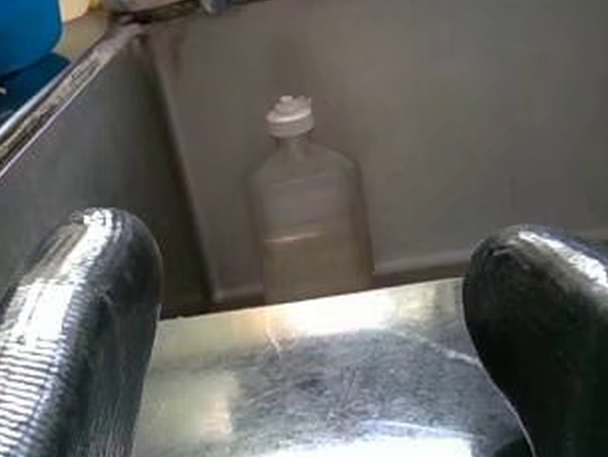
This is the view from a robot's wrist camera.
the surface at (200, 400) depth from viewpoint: 12.6 centimetres.
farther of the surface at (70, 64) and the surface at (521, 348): The surface at (70, 64).
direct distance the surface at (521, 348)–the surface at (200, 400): 5.4 centimetres.
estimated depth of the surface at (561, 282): 8.3 centimetres.
